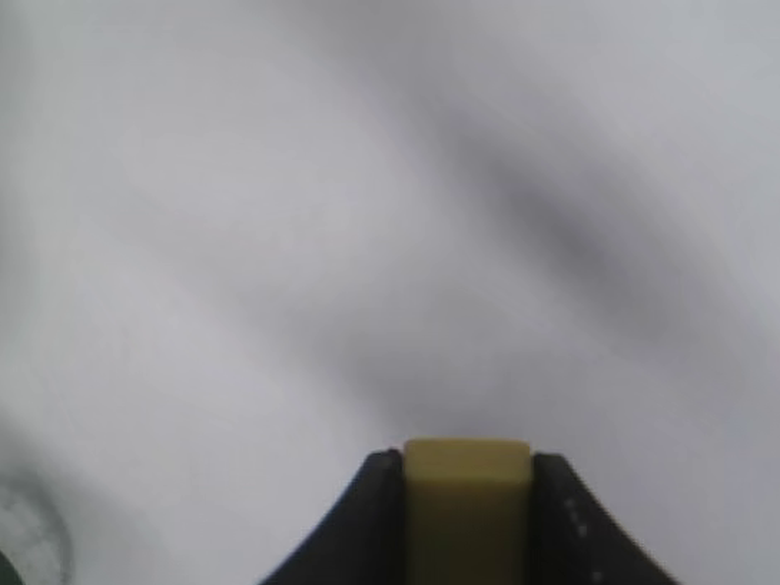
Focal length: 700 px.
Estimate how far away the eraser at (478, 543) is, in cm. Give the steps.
Physical span ≈ 1.8 cm
Edges: (407, 542), (525, 544)
Span in the image = √((525 - 407)² + (544 - 542)²) = 118 px
Depth = focal length · physical span / span in the image = 700 · 1.8 / 118 = 10.7 cm
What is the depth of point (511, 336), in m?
0.205
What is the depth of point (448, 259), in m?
0.199
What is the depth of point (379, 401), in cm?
20.7
